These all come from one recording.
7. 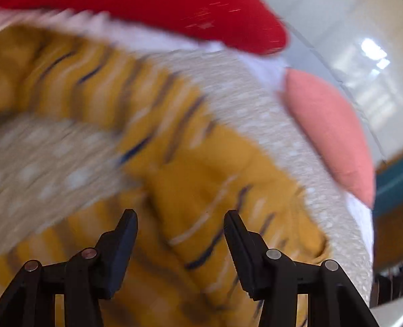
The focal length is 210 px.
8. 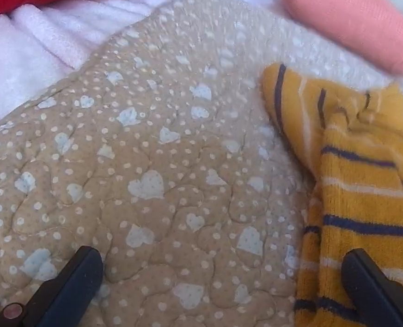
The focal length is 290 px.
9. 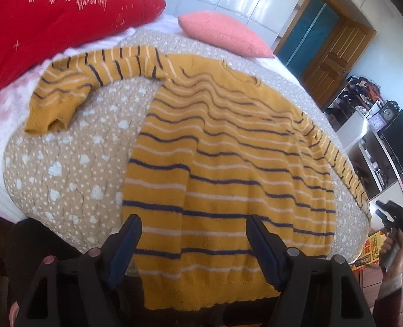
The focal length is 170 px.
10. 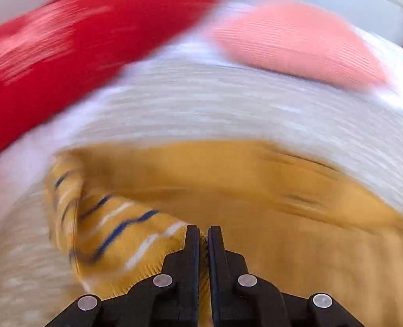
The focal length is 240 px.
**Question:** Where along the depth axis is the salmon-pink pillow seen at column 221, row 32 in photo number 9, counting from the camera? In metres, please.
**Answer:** Roughly 0.507 metres.

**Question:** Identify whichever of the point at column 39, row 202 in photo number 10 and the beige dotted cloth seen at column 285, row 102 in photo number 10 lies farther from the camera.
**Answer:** The beige dotted cloth seen at column 285, row 102 in photo number 10.

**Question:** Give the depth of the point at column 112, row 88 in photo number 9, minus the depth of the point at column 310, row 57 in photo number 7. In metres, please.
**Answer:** -1.220 metres.

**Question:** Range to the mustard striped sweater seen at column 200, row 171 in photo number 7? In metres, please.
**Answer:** Roughly 0.181 metres.

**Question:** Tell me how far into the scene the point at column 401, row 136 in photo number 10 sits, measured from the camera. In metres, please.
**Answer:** Roughly 0.356 metres.

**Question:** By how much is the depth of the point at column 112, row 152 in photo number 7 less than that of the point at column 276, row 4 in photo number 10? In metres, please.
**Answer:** 0.281 metres.

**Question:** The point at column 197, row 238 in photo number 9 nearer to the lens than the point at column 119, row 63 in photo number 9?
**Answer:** Yes.

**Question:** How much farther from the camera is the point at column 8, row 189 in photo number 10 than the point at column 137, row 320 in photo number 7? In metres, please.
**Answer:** 0.203 metres.

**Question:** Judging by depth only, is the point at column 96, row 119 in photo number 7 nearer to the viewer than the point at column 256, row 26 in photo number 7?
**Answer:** Yes.

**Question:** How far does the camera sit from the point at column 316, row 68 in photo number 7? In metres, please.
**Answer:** Roughly 1.463 metres.

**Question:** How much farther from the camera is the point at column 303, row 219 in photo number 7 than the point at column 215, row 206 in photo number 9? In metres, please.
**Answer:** 0.086 metres.

